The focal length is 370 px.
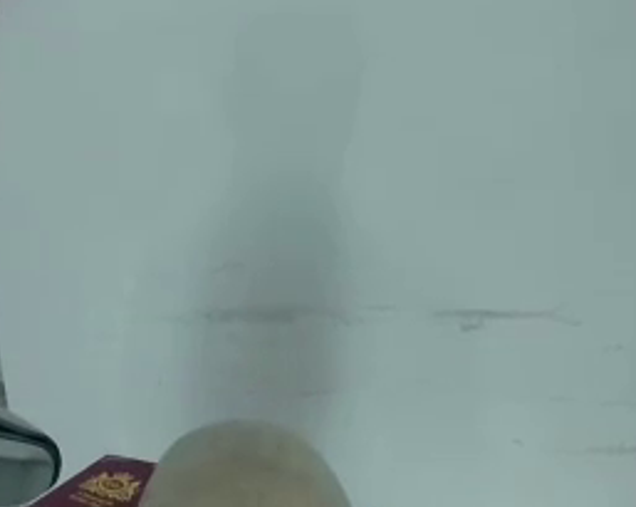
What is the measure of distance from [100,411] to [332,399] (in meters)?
0.437

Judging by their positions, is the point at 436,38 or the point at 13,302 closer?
the point at 436,38

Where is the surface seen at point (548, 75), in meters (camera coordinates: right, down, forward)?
(0.258, -0.205, 0.400)

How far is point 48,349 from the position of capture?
1.988 ft

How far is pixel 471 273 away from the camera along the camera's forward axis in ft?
1.351

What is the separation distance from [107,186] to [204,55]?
0.842ft

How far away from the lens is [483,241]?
411mm

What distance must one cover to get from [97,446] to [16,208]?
537 mm

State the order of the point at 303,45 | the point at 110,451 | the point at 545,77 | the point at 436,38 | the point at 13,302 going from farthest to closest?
1. the point at 13,302
2. the point at 110,451
3. the point at 303,45
4. the point at 436,38
5. the point at 545,77

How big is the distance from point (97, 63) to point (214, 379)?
23.23 inches

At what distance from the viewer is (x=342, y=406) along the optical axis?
0.438 metres

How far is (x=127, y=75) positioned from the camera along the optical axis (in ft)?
1.847

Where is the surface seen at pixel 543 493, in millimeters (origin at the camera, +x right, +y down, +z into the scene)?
(280, 261, 363)

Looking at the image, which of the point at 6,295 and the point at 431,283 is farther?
the point at 6,295

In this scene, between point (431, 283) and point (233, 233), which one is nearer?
point (431, 283)

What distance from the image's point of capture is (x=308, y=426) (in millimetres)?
448

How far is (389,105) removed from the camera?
17.60 inches

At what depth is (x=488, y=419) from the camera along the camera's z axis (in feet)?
1.285

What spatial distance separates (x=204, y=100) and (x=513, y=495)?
0.650 m

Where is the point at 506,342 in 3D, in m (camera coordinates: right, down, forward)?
(0.209, 0.089, 0.395)

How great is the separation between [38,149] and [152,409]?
569mm

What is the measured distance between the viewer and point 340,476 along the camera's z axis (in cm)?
43.0

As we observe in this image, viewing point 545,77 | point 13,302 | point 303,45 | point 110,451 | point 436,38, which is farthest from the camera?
point 13,302
